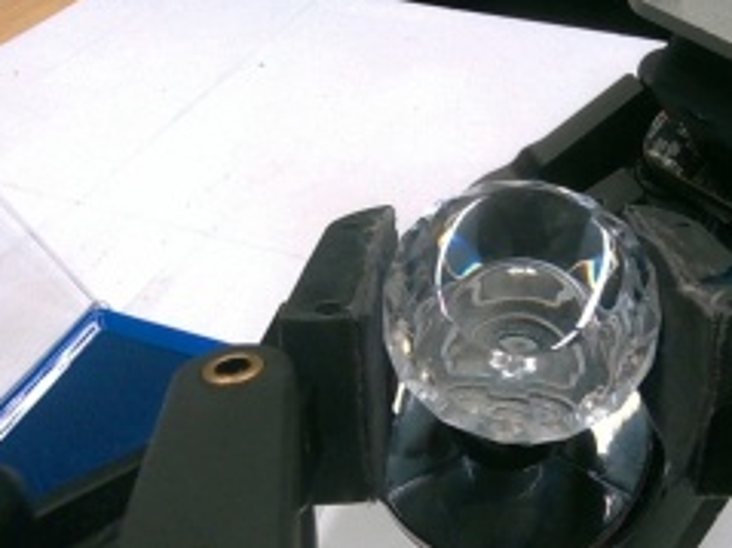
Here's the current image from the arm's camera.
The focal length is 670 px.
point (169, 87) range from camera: 42.7 centimeters
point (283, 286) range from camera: 29.7 centimeters
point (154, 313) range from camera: 29.1 centimeters
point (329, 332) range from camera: 7.8 centimeters
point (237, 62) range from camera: 44.7 centimeters
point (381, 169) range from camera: 35.5 centimeters
